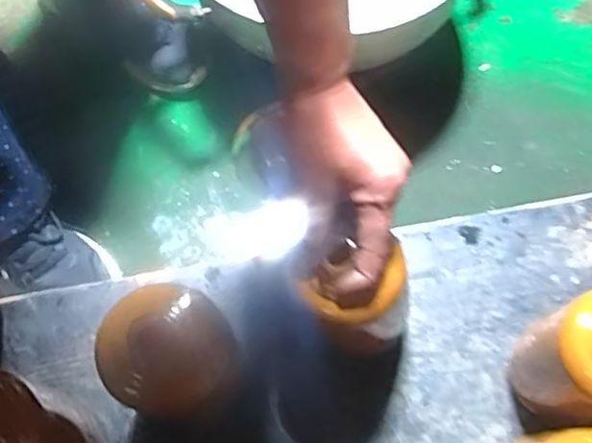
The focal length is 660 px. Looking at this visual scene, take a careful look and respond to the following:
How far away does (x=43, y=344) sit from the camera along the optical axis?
0.59 meters

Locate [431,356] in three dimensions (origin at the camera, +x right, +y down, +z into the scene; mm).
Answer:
(120, 120, 584)

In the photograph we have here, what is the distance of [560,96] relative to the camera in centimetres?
78.8

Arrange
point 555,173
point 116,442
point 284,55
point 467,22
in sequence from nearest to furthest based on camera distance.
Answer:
point 284,55 < point 116,442 < point 555,173 < point 467,22

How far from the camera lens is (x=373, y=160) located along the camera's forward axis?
15.27 inches

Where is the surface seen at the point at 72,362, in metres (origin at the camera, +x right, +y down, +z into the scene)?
(-0.187, 0.118, 0.588)

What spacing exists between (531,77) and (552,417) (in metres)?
0.45

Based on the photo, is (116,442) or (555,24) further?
(555,24)

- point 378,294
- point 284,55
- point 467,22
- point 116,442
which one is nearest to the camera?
point 284,55

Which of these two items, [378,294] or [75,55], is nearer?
[378,294]

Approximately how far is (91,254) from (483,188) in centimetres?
43.7

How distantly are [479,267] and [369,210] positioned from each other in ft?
0.82

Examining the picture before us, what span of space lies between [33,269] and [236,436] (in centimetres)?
27.0

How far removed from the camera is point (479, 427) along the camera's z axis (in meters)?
0.56

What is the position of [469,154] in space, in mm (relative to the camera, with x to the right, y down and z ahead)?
(209, -81, 768)

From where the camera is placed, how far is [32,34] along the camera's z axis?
858 millimetres

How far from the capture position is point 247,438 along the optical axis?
559mm

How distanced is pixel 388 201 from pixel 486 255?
10.07 inches

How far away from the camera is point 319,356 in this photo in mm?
788

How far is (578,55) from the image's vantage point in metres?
0.80

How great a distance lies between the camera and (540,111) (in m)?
0.78

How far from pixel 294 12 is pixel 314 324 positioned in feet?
1.65
